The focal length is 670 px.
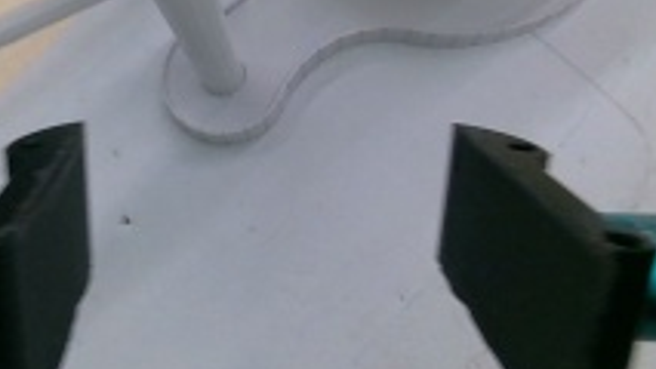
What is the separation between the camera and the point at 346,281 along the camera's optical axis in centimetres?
30.2

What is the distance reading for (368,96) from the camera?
0.313m

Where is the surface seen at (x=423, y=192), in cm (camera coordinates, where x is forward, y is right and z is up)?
(30.9, 4.0, -0.3)

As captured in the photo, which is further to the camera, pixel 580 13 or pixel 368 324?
pixel 580 13

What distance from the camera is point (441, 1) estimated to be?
12.05 inches

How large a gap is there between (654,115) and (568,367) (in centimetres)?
26.6

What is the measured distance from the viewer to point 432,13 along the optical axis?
1.001 feet

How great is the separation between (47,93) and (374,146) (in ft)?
0.518

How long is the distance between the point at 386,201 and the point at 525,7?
0.341 feet

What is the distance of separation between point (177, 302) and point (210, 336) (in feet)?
0.069

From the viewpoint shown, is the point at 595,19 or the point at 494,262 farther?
the point at 595,19

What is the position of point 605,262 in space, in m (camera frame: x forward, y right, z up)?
(0.076, 0.028, -0.008)

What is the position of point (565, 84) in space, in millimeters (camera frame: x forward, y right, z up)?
(318, 103, 45)

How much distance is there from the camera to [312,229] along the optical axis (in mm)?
304

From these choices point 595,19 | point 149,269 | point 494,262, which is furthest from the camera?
point 595,19

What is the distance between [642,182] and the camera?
31.3cm

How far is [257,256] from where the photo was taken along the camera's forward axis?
302 millimetres

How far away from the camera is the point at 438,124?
313 millimetres

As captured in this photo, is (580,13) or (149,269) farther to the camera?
(580,13)

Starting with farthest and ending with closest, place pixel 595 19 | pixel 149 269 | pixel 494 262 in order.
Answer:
pixel 595 19, pixel 149 269, pixel 494 262

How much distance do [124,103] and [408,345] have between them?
0.168m

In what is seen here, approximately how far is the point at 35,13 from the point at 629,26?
25.9 centimetres

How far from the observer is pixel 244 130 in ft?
0.976
